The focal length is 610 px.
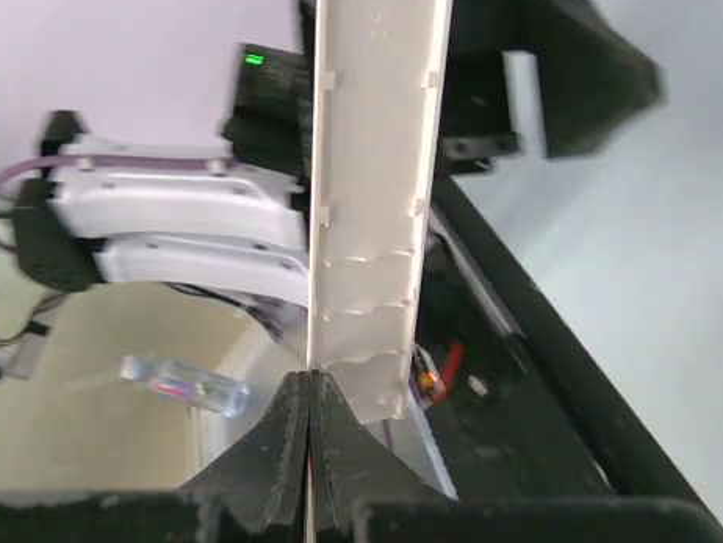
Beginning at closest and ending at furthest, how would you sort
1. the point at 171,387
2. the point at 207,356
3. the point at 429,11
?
1. the point at 429,11
2. the point at 171,387
3. the point at 207,356

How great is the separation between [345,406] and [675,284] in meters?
0.39

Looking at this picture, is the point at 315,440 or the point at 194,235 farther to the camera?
the point at 194,235

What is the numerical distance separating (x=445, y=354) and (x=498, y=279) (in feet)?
0.28

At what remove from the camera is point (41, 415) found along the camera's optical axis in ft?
3.91

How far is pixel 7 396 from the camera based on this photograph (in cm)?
117.4

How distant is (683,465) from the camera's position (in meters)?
0.39

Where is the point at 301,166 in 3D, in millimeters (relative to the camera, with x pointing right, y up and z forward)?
(-37, 63, 374)

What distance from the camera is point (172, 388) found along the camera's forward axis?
825 mm

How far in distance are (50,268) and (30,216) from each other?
5.4cm

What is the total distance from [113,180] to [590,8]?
31.1 cm

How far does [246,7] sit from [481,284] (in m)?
0.40

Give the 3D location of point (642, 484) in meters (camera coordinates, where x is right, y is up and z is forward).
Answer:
(0.184, -0.140, 0.405)

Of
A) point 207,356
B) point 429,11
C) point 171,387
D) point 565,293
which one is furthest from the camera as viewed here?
point 207,356

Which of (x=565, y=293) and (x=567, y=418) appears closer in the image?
(x=567, y=418)

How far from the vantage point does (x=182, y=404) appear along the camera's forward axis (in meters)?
1.09

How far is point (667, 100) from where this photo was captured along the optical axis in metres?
0.51

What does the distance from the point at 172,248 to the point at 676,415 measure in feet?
1.24

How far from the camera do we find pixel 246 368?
3.075ft

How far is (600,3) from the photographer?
0.61 metres

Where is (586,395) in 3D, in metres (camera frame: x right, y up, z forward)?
(0.168, -0.093, 0.466)

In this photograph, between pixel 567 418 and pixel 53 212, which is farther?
pixel 567 418

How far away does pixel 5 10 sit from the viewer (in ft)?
2.07
